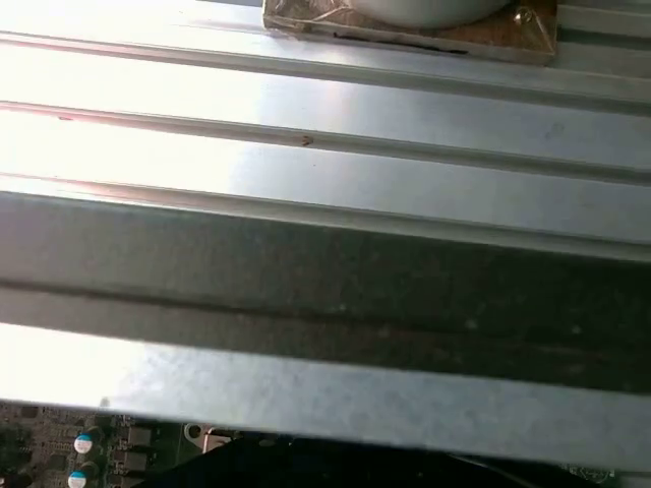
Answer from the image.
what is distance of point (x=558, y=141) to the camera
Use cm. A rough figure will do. around 22 centimetres
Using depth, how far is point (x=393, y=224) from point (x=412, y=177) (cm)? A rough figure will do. around 3 centimetres
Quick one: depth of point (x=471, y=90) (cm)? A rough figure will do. around 22 centimetres
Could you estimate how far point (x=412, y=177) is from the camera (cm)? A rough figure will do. around 22 centimetres
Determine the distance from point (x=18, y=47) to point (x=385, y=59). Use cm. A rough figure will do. around 20 centimetres
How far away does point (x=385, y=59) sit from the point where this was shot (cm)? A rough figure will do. around 22 centimetres
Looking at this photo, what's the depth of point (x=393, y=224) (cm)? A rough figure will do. around 21 centimetres
